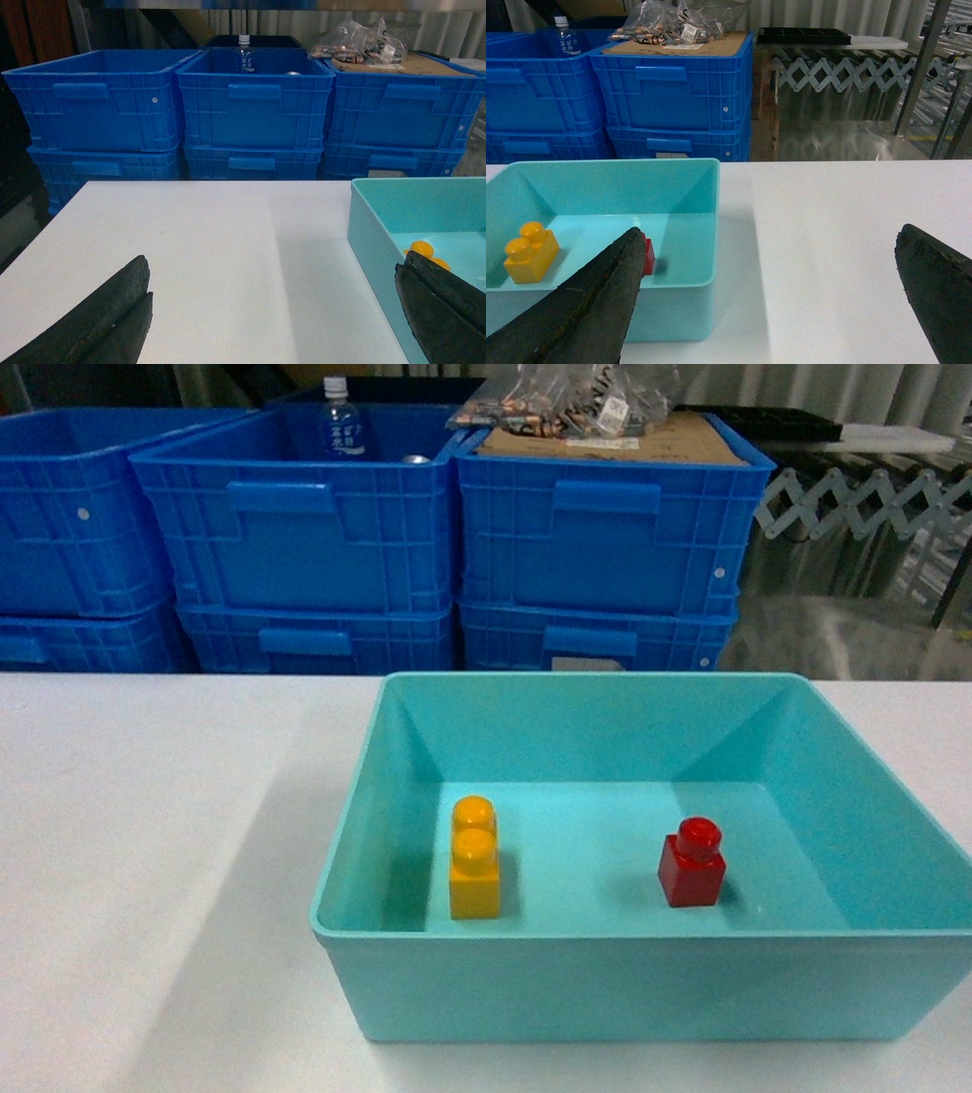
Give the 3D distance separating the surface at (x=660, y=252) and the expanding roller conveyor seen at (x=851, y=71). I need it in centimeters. 133 centimetres.
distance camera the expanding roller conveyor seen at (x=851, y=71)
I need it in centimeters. 141 centimetres.
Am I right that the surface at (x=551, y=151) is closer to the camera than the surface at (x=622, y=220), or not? No.
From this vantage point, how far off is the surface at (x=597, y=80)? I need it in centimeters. 67 centimetres.
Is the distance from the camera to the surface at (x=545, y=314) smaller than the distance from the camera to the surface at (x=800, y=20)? Yes.
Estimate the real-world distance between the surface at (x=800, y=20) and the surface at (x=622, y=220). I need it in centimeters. 180 centimetres.
